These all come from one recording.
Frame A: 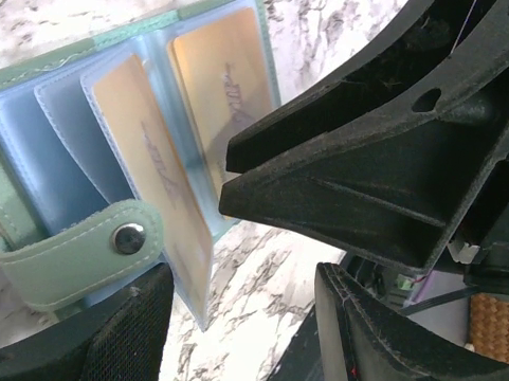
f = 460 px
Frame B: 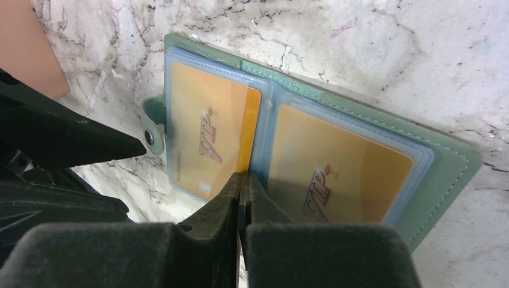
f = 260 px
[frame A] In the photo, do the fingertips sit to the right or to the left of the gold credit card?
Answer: right
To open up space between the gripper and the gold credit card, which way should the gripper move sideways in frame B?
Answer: left
